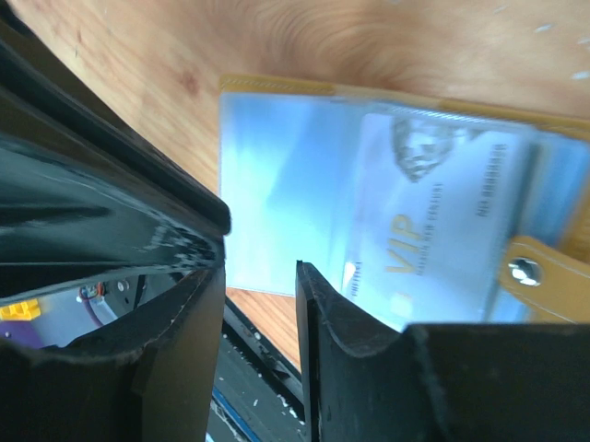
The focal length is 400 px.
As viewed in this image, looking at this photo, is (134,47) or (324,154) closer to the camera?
(324,154)

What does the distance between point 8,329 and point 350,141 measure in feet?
2.351

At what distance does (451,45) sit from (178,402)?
0.458ft

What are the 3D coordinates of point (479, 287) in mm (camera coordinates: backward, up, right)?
(-147, -24, 67)

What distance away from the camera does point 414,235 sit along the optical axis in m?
0.155

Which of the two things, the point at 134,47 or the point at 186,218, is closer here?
the point at 186,218

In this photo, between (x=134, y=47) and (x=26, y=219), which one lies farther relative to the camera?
(x=134, y=47)

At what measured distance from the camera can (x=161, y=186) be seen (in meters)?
0.107

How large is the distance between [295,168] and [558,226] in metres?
0.095

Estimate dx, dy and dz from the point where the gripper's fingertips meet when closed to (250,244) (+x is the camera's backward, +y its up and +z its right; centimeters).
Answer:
(-4.7, 0.6, -0.8)

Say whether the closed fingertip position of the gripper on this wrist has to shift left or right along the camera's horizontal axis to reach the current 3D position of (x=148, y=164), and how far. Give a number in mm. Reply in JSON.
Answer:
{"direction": "left", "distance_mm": 26}

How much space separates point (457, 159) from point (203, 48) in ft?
0.492

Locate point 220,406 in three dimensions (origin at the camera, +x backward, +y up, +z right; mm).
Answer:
(-314, -149, -60)

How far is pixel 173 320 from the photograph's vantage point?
0.086 m

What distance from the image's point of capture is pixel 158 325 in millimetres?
83

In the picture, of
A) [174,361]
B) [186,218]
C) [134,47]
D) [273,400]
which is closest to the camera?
[174,361]

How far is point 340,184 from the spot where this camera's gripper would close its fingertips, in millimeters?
49

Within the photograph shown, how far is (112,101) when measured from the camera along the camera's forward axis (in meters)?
0.288

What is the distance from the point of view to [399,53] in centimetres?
15.1

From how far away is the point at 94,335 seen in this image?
0.254 feet

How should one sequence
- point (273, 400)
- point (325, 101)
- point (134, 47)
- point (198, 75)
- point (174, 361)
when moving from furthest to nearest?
point (273, 400), point (134, 47), point (198, 75), point (325, 101), point (174, 361)

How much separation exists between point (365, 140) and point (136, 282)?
0.256 m

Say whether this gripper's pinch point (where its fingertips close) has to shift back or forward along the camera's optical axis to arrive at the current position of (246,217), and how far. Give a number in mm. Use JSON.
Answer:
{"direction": "forward", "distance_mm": 40}

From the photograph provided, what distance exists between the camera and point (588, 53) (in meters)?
0.119

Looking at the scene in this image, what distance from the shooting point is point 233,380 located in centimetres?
29.7

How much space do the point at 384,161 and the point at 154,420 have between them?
0.120m

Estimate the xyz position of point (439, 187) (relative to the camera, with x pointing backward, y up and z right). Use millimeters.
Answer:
(-144, 12, 51)
